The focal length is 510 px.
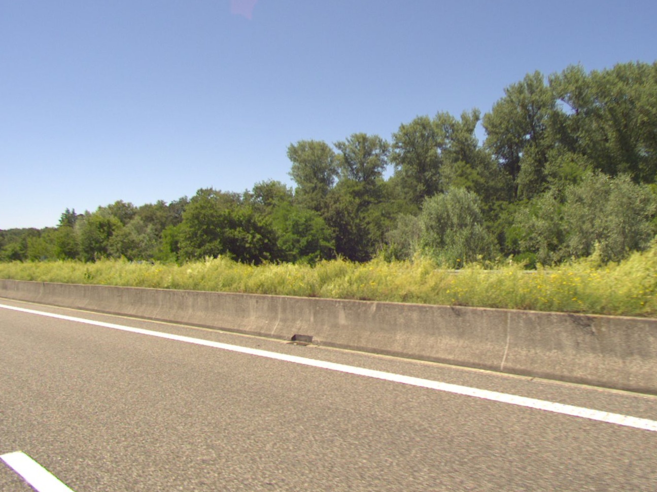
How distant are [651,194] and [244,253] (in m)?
43.7

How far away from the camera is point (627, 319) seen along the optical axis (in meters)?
5.78

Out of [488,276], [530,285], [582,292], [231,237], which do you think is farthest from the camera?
[231,237]

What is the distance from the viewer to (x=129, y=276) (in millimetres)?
17105

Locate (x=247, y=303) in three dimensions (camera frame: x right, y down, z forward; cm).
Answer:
(-174, 120, 1106)

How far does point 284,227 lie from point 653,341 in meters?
70.9

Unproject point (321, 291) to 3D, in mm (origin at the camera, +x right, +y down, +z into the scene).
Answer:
(-124, 859, 9770)

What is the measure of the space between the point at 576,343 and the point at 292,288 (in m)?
6.31

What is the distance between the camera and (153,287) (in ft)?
47.1

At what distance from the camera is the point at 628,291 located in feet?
20.2

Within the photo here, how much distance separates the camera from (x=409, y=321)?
795 centimetres

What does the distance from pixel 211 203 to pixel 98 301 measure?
149 feet

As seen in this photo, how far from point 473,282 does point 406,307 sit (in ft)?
4.98

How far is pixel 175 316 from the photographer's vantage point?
42.8ft

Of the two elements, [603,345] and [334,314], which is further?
[334,314]

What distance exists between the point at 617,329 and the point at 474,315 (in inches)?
75.2

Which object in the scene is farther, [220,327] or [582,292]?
[220,327]

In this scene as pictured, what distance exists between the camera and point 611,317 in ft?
19.1

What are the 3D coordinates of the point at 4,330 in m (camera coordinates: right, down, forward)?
(-7.52, 1.91, 12.30)

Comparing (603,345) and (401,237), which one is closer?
(603,345)

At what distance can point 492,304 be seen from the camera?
7.21 meters

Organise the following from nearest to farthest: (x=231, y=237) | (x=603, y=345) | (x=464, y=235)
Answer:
(x=603, y=345) < (x=464, y=235) < (x=231, y=237)

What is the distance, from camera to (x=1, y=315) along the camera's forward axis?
635 inches
